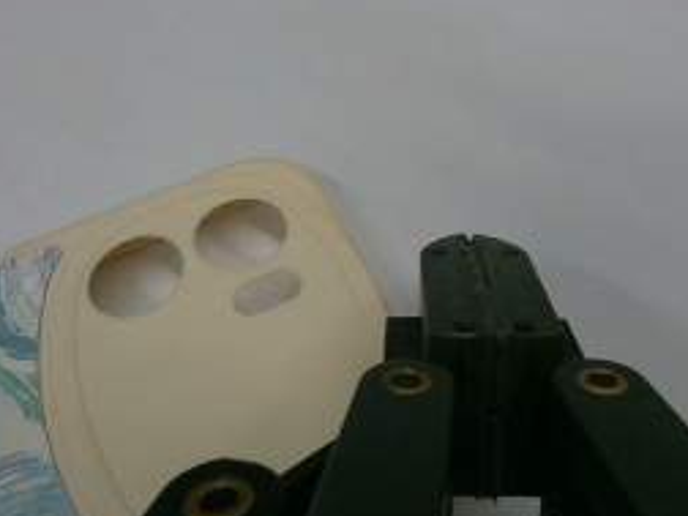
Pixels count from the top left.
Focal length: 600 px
> Determine whether pixel [468, 34] or the case at [170, 375] is closer to the camera. Use a full sentence.
Looking at pixel [468, 34] and the case at [170, 375], what sits nearer the lens is the case at [170, 375].
> The case at [170, 375] and pixel [391, 268]: distance? Use a full sentence.
The direct distance between the case at [170, 375] and pixel [391, 268] works out to 4.9 cm.
> As seen in the photo, which lies farther from the camera: pixel [536, 173] or pixel [495, 348]? Use a full sentence.
Out of pixel [536, 173] and pixel [495, 348], the one further from the camera is pixel [536, 173].
